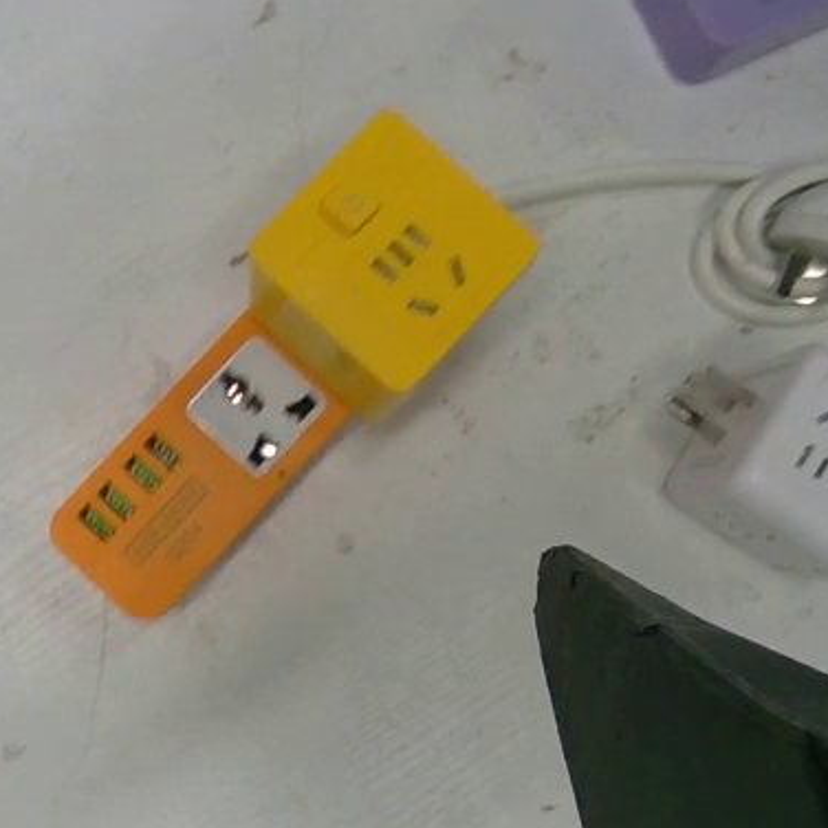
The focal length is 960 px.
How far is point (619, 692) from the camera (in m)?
0.111
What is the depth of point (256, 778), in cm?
33.4
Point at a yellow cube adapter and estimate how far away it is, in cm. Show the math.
Pixel: (397, 252)
Endpoints: (304, 192), (460, 337)
Size in pixels = √((460 - 304)² + (337 - 192)²) = 213 px
Actual size ≈ 5.7 cm
Distance from the camera = focal length · actual size / size in pixels = 960 · 5.7 / 213 = 25.7 cm
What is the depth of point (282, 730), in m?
0.335
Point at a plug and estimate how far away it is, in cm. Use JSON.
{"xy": [818, 461], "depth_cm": 28.6}
